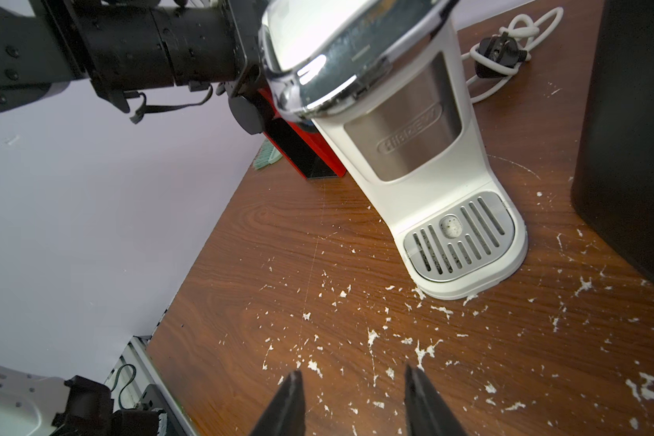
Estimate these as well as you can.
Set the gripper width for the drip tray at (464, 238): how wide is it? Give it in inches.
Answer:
2.5 inches
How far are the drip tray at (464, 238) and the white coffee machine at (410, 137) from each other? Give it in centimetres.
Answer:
11.9 centimetres
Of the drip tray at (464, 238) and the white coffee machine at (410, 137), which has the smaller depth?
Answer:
the white coffee machine
